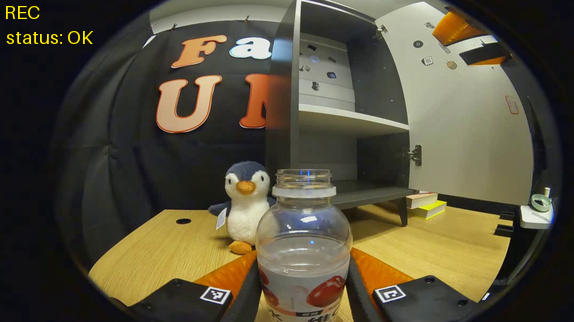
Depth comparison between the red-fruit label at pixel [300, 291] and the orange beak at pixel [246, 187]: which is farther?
the orange beak

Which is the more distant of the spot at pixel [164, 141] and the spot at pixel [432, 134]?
the spot at pixel [164, 141]

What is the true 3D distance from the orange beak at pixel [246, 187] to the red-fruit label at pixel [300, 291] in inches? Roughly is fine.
11in

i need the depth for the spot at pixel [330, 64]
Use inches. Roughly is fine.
25in

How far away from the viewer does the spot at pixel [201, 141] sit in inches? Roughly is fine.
26in

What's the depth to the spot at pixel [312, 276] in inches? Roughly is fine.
3in

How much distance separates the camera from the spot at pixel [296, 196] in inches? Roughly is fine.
4in

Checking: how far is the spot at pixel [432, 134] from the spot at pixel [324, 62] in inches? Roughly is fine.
23in

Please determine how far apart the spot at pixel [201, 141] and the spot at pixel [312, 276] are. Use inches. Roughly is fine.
28in

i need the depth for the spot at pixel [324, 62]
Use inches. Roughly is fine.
25in

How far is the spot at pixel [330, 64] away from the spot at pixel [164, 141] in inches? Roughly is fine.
33in

